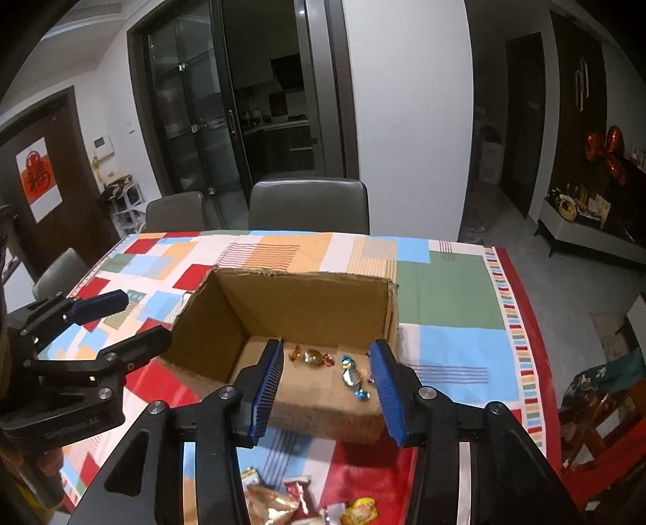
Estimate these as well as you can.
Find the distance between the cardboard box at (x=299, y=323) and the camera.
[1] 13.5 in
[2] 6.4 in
1
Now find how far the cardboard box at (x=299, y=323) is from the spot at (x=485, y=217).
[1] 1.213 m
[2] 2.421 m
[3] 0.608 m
2
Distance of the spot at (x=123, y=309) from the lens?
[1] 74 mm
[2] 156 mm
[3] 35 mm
2
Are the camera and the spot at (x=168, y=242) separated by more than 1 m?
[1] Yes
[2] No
2
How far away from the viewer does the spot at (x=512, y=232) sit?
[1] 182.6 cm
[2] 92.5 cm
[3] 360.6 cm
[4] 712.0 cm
1
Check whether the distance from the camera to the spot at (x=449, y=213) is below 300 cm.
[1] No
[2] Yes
2
